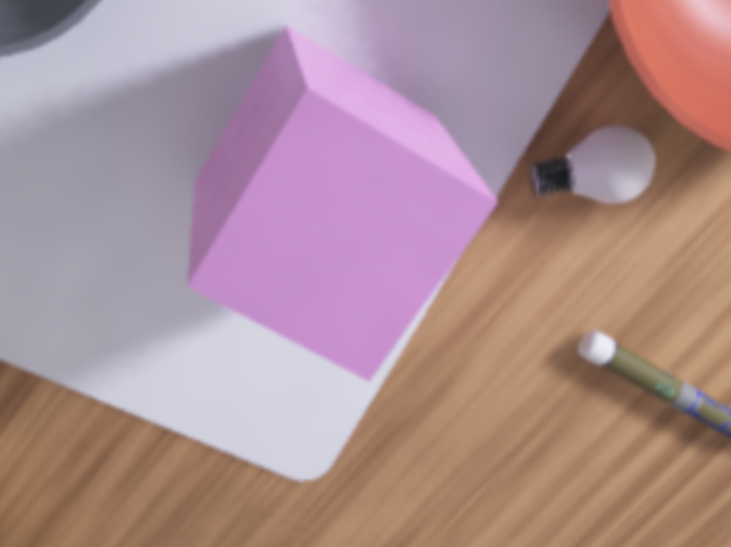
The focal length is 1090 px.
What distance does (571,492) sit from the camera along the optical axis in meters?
0.425

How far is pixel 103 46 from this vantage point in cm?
33.9

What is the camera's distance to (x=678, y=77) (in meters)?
0.341

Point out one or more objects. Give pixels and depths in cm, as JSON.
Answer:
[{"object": "block", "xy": [331, 207], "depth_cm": 27.4}, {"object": "bulb", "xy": [599, 167], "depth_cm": 35.3}]

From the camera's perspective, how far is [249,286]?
279mm
